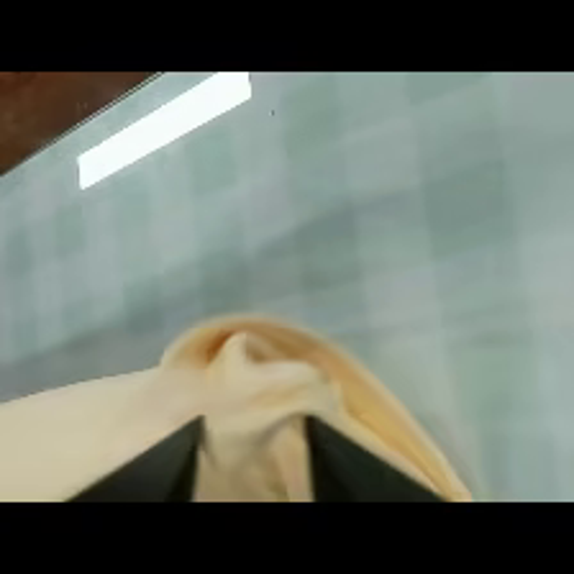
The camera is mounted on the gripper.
Which object has the greater depth, the surface at <257, 221> or the surface at <385, 295>? Answer in a sentence. -> It's the surface at <257, 221>.
What's the distance between the surface at <385, 295> and the surface at <303, 288>? Report lengths in cm. No need to be exact. Answer in a sentence. -> My estimate is 5 centimetres.
distance from camera to the surface at <393, 119>? Report lengths in cm. No need to be exact. Answer in a sentence. -> The surface at <393, 119> sits about 31 centimetres away.
Tell me how far into the scene the surface at <303, 288> sits, measured from the camera. Report lengths in cm. No need to be exact. Tell me briefly. -> About 34 centimetres.
Depth reading at the surface at <511, 213>? Report lengths in cm. No need to be exact. Tell me briefly. -> Approximately 27 centimetres.
Quick one: depth of the surface at <429, 429>? Report lengths in cm. No need to be exact. Tell me briefly. -> About 29 centimetres from the camera.
Please verify whether the lens is less than 20 centimetres from the surface at <385, 288>. -> No
